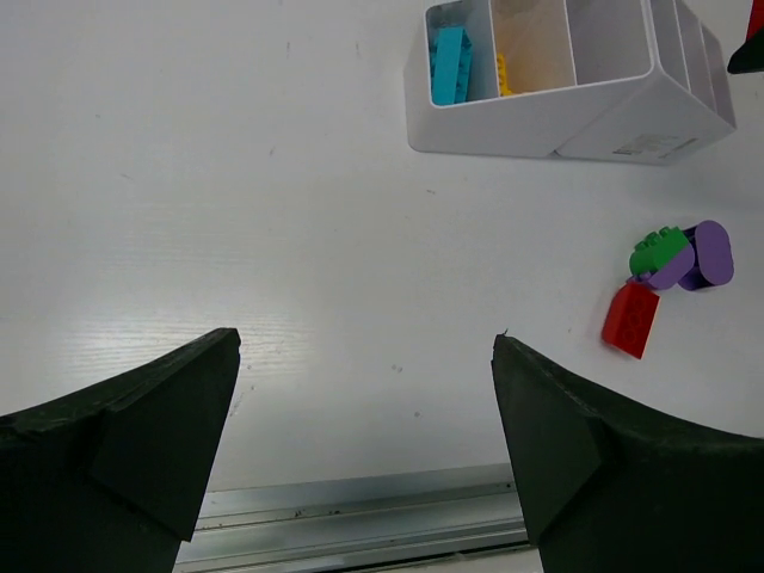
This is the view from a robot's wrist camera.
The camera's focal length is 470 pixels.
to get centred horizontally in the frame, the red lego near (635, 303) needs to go left.
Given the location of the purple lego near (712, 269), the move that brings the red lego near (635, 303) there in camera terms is 78 millimeters to the right, 32 millimeters up and 11 millimeters forward.
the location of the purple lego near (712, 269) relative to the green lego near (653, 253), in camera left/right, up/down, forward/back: 59 millimeters to the right, 14 millimeters down and 7 millimeters forward
